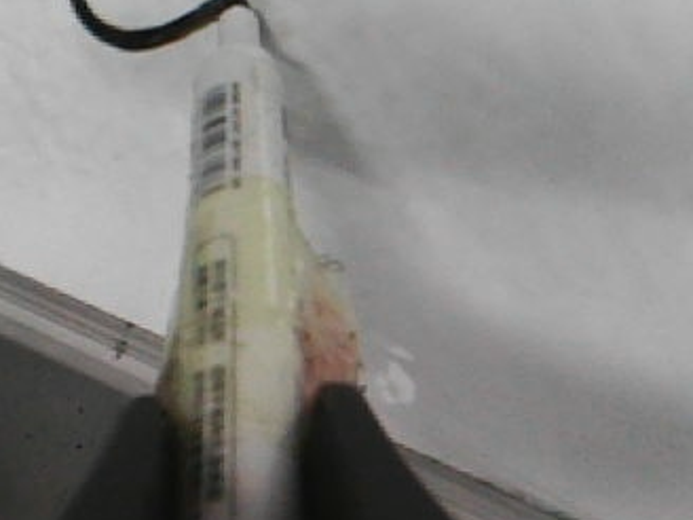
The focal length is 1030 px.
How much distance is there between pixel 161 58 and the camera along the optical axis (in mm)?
194

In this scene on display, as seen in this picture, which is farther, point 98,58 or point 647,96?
point 98,58

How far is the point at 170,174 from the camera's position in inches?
8.26

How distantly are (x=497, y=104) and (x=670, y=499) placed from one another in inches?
3.40

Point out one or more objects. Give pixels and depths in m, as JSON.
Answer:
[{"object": "white marker", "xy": [231, 254], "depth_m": 0.120}]

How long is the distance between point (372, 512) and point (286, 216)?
50 mm

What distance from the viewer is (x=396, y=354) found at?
0.21m

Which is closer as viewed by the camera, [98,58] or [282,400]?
[282,400]

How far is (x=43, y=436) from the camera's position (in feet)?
3.67

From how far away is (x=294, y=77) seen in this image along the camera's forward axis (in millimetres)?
185

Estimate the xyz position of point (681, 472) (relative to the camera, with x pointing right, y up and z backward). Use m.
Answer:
(0.061, -0.039, -0.204)

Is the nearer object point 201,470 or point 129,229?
point 201,470

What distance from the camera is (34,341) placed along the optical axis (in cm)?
25.1

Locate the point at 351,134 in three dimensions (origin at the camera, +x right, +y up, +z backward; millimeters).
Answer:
(1, 23, -188)

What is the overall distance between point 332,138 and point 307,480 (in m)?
0.10

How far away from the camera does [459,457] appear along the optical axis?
0.734 feet

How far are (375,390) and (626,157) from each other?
0.255 feet

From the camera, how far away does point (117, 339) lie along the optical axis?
0.798ft
